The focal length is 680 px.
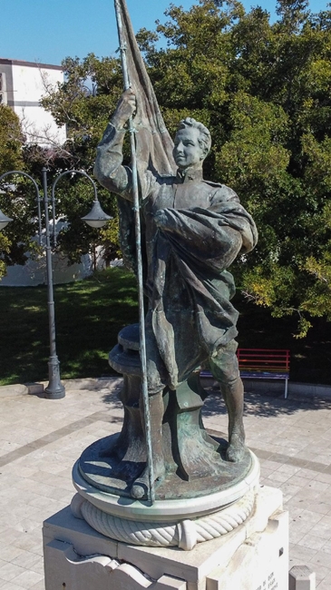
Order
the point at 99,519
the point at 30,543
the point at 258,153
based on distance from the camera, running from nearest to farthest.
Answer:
the point at 99,519 → the point at 30,543 → the point at 258,153

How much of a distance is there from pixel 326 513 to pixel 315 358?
6.27 metres

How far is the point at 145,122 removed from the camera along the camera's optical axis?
476 centimetres

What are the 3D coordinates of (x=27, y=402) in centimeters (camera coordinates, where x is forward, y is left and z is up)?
(1177, 238, -185)

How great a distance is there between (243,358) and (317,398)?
150cm

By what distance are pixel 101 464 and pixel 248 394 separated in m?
7.58

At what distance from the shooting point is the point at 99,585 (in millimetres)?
4391

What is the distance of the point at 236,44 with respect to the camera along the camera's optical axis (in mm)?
12625

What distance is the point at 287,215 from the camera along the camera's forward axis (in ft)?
34.4

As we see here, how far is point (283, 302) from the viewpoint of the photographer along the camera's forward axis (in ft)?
34.2

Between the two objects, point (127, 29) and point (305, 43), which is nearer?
point (127, 29)

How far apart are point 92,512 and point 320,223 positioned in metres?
6.43

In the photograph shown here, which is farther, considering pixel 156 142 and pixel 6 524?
pixel 6 524

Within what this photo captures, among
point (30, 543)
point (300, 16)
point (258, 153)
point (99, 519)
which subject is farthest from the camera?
point (300, 16)

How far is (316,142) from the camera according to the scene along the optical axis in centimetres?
1034

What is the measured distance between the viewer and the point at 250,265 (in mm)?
10359

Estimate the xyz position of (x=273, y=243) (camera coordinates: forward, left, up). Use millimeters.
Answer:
(10203, -1613, 766)

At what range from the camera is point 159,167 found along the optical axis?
4.93 metres

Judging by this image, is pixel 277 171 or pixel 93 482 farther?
pixel 277 171

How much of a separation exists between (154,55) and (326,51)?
130 inches

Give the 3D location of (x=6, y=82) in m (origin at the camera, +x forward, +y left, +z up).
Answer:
(23.78, 5.53, 7.41)

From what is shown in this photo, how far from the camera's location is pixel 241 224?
4391 mm

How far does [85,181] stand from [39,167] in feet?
4.34
